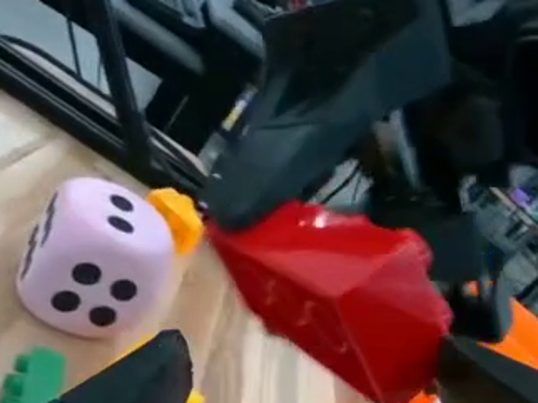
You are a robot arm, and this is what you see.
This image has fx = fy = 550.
Prompt: After the green block at [34, 383] and the red block at [326, 270] trade places, the green block at [34, 383] ends up on which side of where it started in the image, left or right?
Response: right

Prompt: If the small yellow block at [174, 204] were shoved straight toward the red block at [326, 270], which way would it slide in the camera's view, right or left?
Response: right

Prompt: If the small yellow block at [174, 204] were spun around to face directly toward the green block at [34, 383], which side of the picture would it be facing, right or left?
Response: left

Prompt: If objects in the photo were listed from top to bottom, which of the red block at [326, 270] or the green block at [34, 383] would come later?
Response: the green block

Prompt: Would a student be correct in claiming the camera is closer to the green block at [34, 383] than to the small yellow block at [174, 204]?
Response: yes

